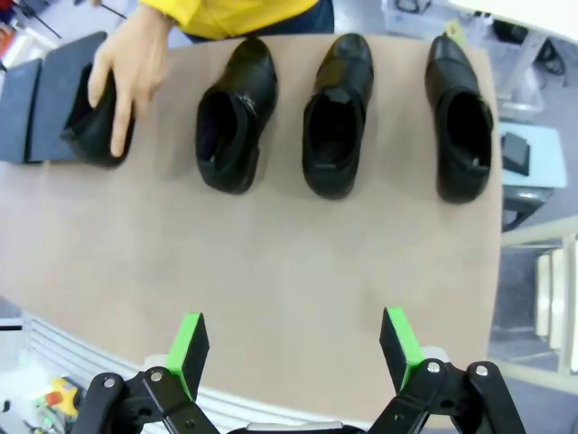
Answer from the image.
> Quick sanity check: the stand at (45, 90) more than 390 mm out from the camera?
Yes.
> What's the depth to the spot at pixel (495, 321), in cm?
~113.2 cm.
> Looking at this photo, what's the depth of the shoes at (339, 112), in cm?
~40.6 cm.
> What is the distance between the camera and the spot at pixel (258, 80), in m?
~0.447 m.
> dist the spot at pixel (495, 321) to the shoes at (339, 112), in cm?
~121.1 cm.
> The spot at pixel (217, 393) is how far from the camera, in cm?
~58.1 cm.
